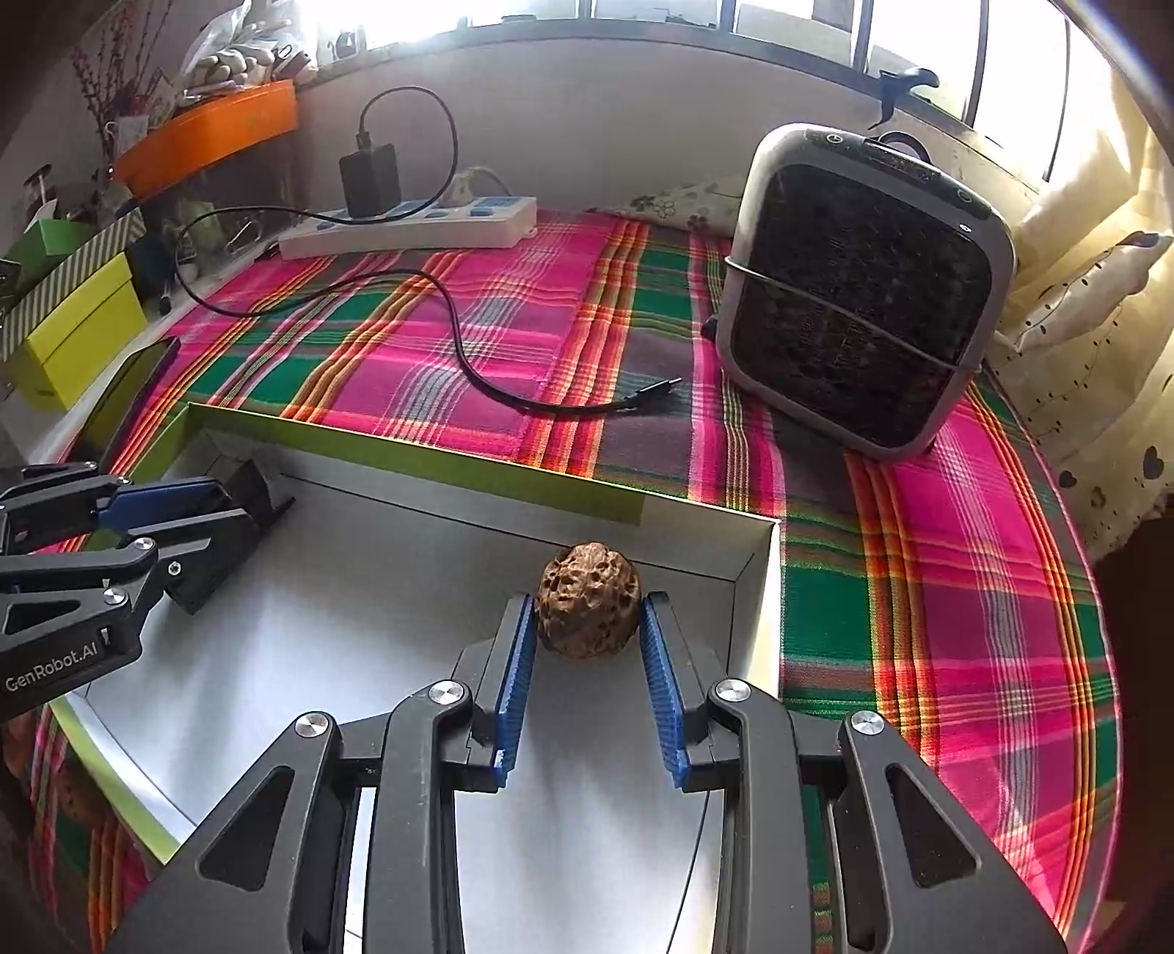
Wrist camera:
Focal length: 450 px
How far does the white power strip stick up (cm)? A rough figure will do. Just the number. 3
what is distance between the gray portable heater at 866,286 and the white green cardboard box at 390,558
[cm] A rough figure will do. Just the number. 20
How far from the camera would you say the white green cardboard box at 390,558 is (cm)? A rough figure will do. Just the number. 14
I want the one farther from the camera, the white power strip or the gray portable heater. white power strip
